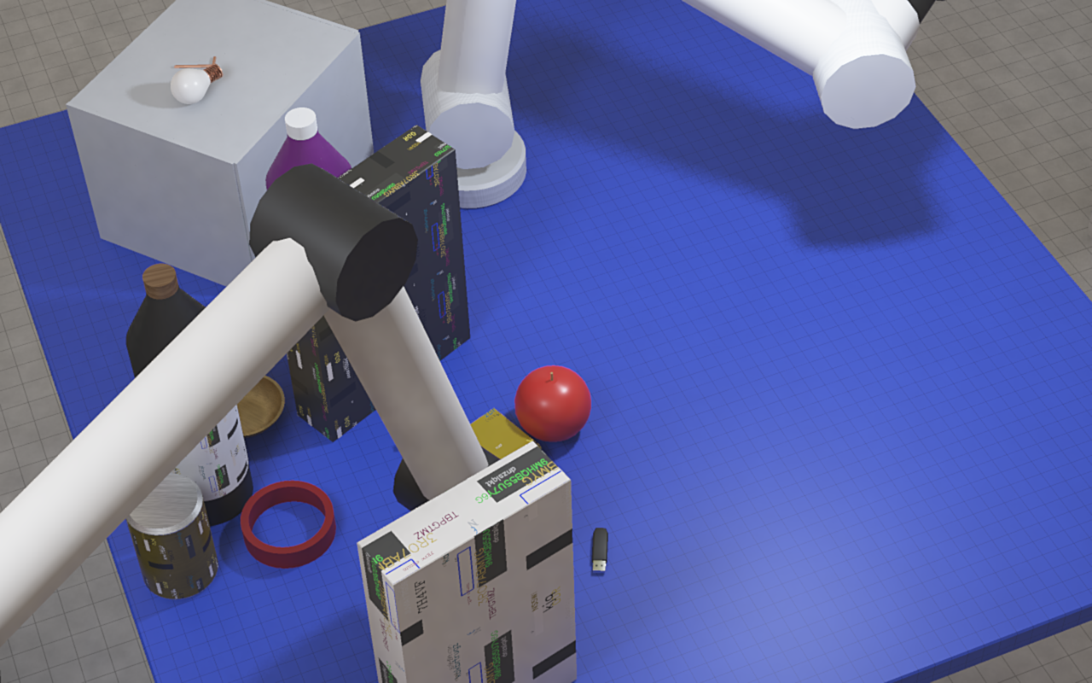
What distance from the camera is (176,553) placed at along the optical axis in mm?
1922

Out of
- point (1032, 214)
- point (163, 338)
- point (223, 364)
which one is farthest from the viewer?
point (1032, 214)

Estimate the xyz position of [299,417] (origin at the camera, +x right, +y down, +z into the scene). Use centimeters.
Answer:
(-25.8, 8.0, 213.3)

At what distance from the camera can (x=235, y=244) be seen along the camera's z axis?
220.7 cm

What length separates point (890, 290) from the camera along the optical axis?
2.236 metres

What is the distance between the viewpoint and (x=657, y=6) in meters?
2.594

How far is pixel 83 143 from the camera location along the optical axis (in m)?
2.218

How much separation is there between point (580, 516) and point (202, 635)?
38.7cm

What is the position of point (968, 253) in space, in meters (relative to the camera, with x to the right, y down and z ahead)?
(0.472, -0.098, 2.272)

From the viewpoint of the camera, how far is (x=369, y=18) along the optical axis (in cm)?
396.1

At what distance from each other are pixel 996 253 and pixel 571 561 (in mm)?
754

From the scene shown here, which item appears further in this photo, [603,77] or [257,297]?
[603,77]

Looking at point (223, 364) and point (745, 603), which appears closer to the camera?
point (223, 364)

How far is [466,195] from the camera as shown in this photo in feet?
7.630

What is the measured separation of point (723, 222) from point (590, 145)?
202 millimetres

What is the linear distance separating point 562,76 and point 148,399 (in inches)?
45.84

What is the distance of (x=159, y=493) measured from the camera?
1926mm
